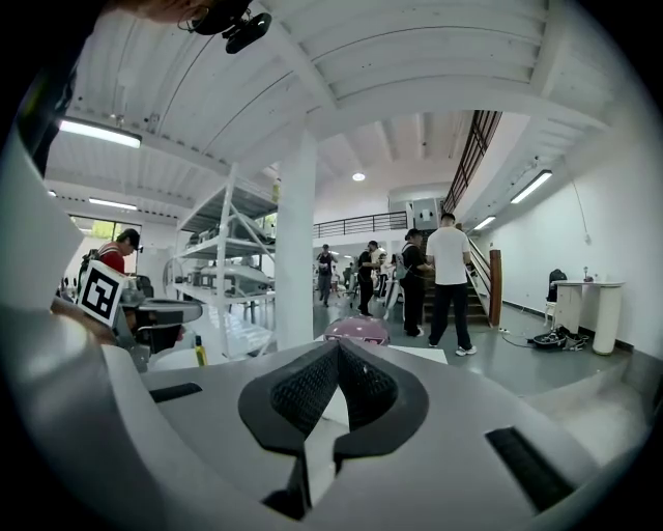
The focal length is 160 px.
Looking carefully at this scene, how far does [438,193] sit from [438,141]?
226.2 centimetres

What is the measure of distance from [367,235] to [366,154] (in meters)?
3.74

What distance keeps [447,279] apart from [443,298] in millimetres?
244

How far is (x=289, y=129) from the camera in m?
1.33

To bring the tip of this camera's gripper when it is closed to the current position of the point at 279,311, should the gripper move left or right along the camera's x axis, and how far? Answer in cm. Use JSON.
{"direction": "left", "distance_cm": 48.4}

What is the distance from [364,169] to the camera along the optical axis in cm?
707.0

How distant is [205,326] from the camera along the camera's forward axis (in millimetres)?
1249

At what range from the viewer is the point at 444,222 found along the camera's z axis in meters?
1.67

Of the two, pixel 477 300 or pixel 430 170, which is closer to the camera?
pixel 477 300

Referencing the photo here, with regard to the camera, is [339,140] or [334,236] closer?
[339,140]

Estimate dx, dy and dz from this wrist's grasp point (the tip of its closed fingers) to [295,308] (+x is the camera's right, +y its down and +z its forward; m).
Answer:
(-0.343, 0.308, 1.099)

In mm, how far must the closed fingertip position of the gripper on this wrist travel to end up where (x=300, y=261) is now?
1207

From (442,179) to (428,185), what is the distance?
711 millimetres

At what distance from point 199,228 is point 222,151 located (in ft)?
3.74

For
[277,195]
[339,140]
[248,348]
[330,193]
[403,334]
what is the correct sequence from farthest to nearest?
[330,193] → [339,140] → [403,334] → [277,195] → [248,348]

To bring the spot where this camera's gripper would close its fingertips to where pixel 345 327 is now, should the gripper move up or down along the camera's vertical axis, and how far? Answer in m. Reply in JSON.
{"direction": "down", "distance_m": 0.203}

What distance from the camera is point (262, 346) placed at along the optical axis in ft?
3.75

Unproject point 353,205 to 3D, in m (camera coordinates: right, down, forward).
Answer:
(0.711, -2.844, 7.398)

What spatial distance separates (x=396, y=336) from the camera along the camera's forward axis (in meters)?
2.13

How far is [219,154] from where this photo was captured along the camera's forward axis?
1648 millimetres

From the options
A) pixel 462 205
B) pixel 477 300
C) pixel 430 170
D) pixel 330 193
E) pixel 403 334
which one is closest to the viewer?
pixel 403 334

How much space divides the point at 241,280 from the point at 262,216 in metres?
0.84

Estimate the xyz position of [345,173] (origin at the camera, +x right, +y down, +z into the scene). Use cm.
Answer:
(31.3, -457.7, 730.5)

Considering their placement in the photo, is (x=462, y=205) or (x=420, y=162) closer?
(x=462, y=205)

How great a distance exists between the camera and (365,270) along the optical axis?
317.0cm

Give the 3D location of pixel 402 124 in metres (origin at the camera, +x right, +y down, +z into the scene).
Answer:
(2.319, -5.103, 4.389)

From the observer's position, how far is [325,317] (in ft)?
10.53
